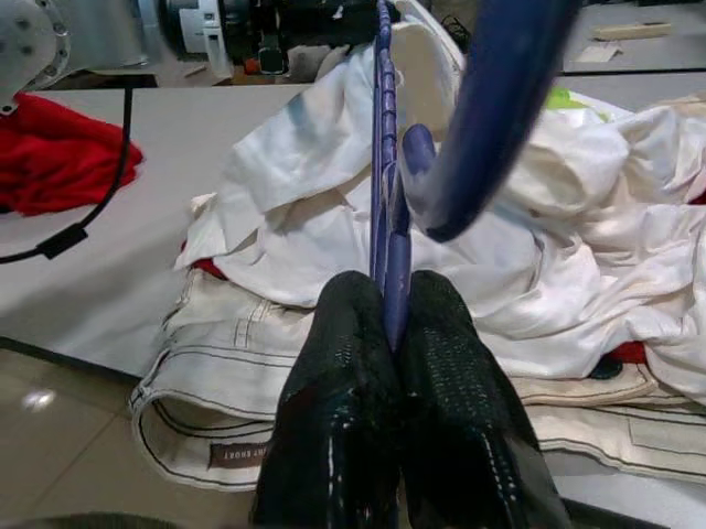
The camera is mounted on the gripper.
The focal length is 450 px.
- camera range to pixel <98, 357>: 318 millimeters
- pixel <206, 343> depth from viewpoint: 252 millimeters
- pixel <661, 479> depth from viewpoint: 206 millimeters
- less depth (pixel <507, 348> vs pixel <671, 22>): pixel <507, 348>
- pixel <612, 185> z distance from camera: 251 millimeters
